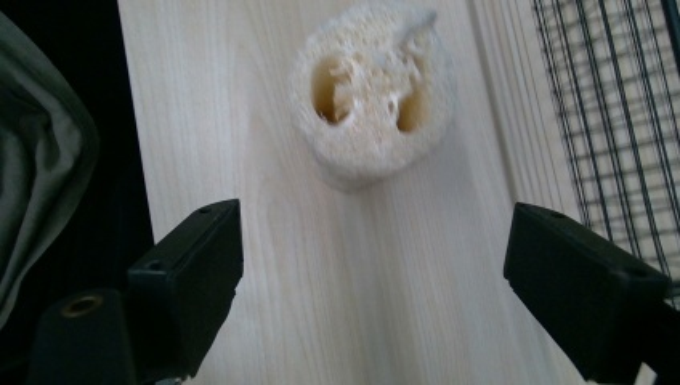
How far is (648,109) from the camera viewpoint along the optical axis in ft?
0.67

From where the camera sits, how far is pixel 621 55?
0.20 m

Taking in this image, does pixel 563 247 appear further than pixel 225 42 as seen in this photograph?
No

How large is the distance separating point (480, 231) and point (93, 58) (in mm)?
345

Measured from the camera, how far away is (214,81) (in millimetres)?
205

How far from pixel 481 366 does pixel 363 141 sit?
0.15 meters

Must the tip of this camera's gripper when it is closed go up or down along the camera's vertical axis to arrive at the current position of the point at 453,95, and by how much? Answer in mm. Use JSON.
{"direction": "up", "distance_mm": 41}

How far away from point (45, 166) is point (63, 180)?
0.02m

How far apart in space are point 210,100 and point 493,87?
166 millimetres

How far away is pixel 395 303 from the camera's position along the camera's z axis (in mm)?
197

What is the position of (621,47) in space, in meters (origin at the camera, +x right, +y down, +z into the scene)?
(0.167, -0.086, 0.205)

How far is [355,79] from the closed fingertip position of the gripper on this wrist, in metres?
0.05

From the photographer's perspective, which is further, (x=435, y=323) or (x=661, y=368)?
(x=435, y=323)

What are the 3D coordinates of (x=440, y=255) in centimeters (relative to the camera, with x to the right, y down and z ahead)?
(5.7, 3.6, 19.8)

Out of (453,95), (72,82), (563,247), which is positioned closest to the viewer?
(563,247)

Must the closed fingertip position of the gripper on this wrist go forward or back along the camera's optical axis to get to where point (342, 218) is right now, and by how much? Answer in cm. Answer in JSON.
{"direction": "forward", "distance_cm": 8.7}

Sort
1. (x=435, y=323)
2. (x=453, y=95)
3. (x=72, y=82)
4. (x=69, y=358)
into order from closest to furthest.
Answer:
(x=69, y=358), (x=453, y=95), (x=435, y=323), (x=72, y=82)

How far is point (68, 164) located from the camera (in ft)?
0.92

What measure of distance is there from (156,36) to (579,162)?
0.856ft

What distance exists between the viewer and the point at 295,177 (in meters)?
0.20

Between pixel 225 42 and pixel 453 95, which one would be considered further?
pixel 225 42

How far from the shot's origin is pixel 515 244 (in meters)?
0.10

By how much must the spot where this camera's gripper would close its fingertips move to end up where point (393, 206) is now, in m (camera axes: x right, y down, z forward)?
(0.022, 0.001, 0.088)

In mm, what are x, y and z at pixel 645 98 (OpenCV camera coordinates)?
(180, -55, 204)

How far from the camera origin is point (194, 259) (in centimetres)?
7.1

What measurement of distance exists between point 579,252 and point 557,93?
170 mm

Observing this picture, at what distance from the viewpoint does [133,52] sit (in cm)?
20.6
